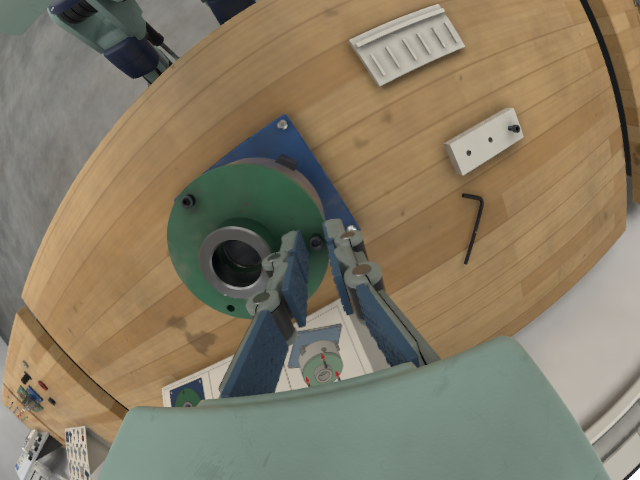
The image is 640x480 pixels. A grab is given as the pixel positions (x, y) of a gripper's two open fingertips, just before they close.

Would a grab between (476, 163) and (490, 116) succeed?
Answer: No

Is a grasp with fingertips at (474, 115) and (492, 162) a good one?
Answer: Yes

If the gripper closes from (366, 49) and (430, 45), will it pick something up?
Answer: No

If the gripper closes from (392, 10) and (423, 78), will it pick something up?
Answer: Yes

